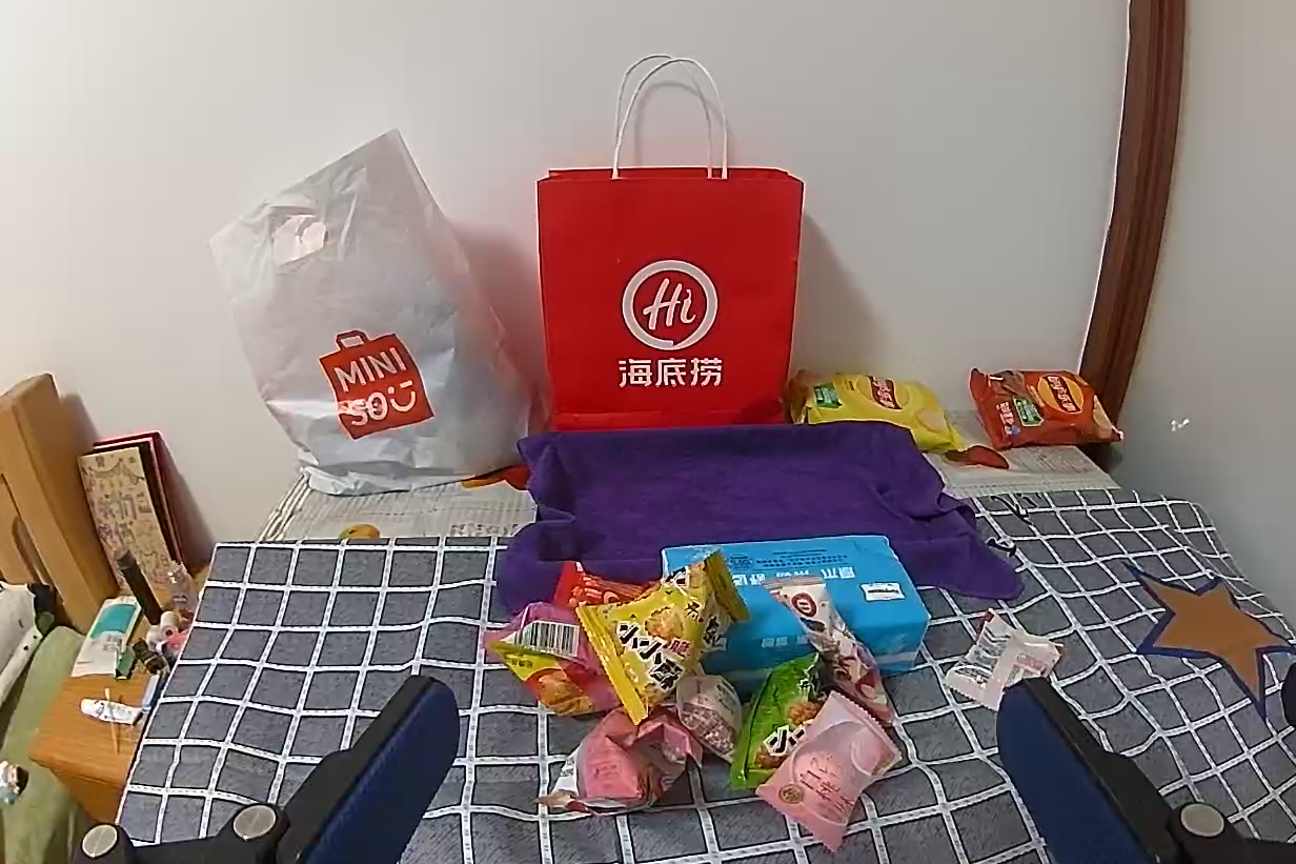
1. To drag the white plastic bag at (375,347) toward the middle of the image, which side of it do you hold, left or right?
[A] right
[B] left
A
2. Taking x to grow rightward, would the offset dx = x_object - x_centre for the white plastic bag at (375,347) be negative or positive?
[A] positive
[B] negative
B
